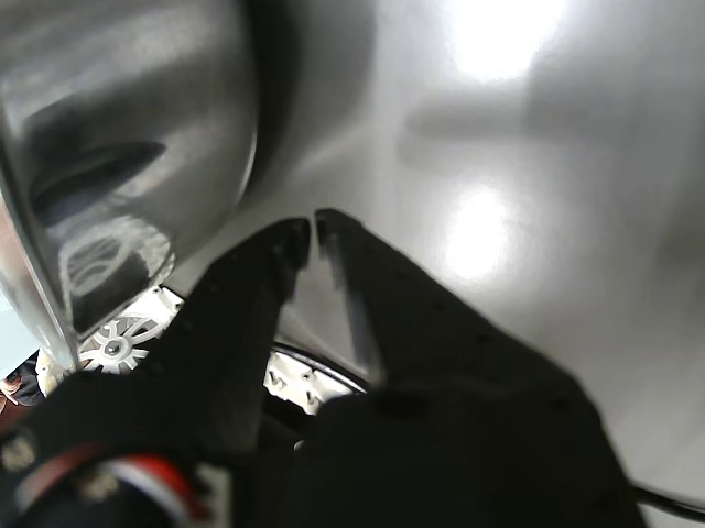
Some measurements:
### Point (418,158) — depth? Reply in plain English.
Estimated at 14.1 cm.

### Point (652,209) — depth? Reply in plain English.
Estimated at 10.2 cm.

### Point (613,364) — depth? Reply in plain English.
Estimated at 13.7 cm.

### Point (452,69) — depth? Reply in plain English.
Estimated at 11.6 cm.

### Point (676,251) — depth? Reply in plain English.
Estimated at 10.3 cm.

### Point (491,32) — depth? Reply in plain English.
Estimated at 10.3 cm.

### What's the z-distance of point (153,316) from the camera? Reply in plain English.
About 29.0 cm from the camera.

